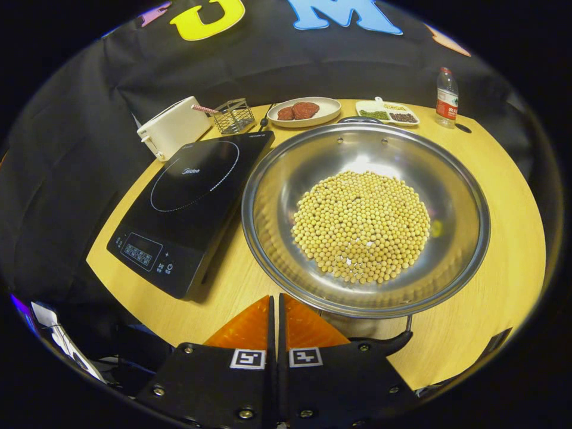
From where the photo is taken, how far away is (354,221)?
221mm

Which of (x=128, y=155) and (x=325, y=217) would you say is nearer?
(x=325, y=217)

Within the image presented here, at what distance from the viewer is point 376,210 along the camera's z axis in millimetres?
223

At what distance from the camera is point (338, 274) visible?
18.5 cm

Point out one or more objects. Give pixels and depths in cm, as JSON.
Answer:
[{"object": "cooktop", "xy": [187, 199], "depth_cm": 26.8}]

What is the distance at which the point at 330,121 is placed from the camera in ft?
1.37

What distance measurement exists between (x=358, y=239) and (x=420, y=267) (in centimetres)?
8.3

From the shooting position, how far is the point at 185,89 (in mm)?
556

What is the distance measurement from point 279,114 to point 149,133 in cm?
37.5

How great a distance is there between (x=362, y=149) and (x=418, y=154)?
9.0cm

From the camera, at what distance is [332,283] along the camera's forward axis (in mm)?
180

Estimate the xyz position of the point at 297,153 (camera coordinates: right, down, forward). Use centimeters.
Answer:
(1.7, -9.8, 25.8)

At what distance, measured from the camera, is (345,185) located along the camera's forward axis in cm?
26.1

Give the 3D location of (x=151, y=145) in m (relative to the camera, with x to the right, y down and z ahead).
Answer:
(-0.390, -0.234, 0.425)

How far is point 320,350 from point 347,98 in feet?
2.34

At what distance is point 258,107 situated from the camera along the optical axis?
0.61 m

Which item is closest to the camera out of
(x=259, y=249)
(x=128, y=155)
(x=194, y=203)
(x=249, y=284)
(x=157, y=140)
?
(x=259, y=249)

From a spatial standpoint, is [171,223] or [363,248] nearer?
[363,248]
